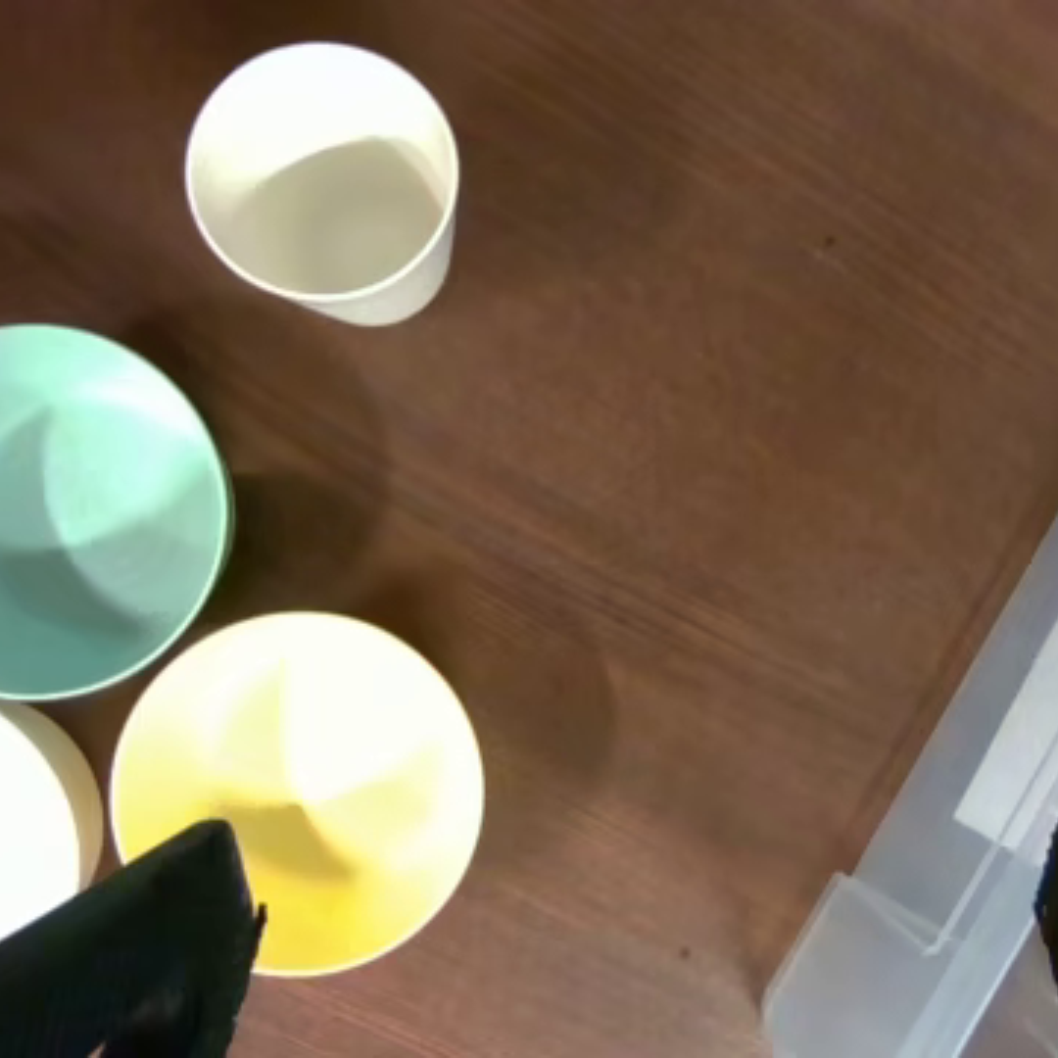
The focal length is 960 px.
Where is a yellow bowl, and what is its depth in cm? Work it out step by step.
Location: (298, 733)
Edge pixels: (164, 668), (445, 900)
Span in pixels = √((445 - 164)² + (900 - 668)²) = 364 px
Actual span ≈ 12.2 cm
Distance from the camera = focal length · actual span / span in pixels = 960 · 12.2 / 364 = 32.2 cm
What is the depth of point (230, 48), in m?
0.359
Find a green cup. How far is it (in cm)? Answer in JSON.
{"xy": [30, 498], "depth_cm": 34.7}
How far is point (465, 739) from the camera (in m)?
0.336
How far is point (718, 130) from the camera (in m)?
0.379
